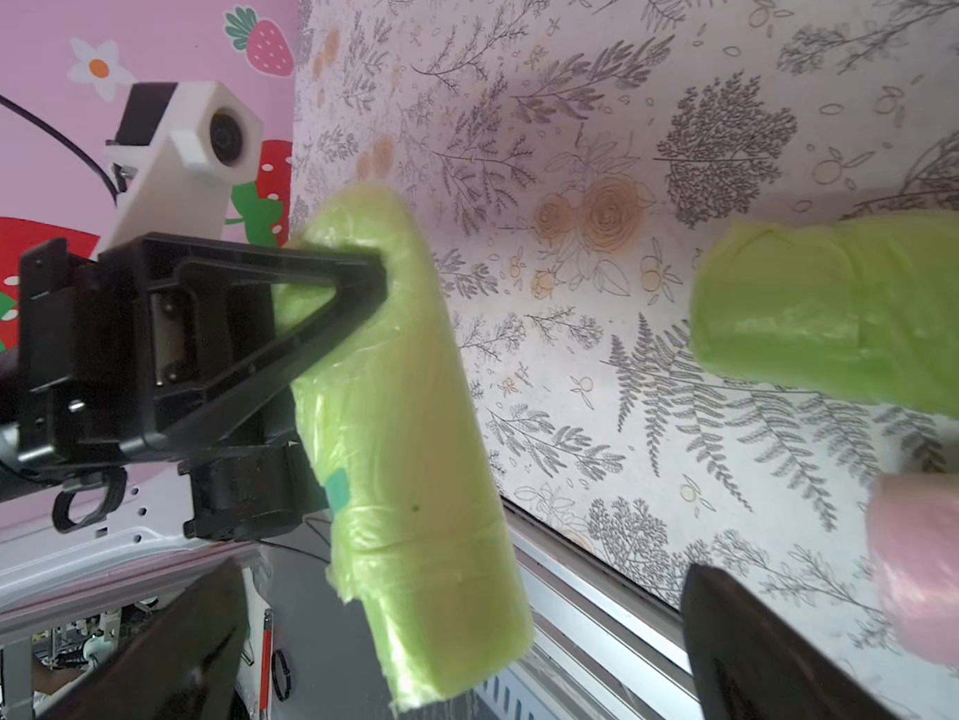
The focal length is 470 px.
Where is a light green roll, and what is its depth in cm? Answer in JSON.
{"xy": [390, 434], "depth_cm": 13.3}
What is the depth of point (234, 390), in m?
0.14
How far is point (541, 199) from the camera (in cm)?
30.0
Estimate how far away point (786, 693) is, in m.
0.07
